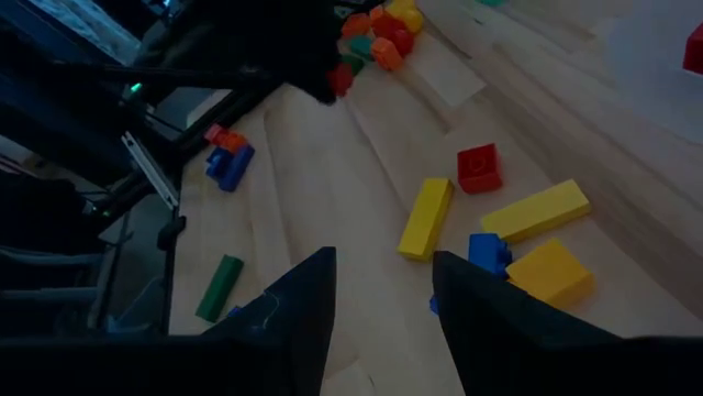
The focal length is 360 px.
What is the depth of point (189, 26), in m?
0.904
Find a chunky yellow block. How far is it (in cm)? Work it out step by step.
Location: (419, 241)
Endpoints: (411, 259), (442, 179)
Span in the image = sqrt((442 - 411)^2 + (259 - 179)^2) = 86 px
Actual span: about 7.6 cm
Depth = focal length * actual span / span in the image = 360 * 7.6 / 86 = 31.8 cm
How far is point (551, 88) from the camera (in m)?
0.322
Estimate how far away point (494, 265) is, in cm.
23.8
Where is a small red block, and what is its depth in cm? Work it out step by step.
Location: (477, 160)
Endpoints: (475, 148), (482, 191)
Span in the image = sqrt((482 - 475)^2 + (191 - 148)^2) = 44 px
Actual span: about 3.7 cm
Depth = focal length * actual span / span in the image = 360 * 3.7 / 44 = 30.3 cm
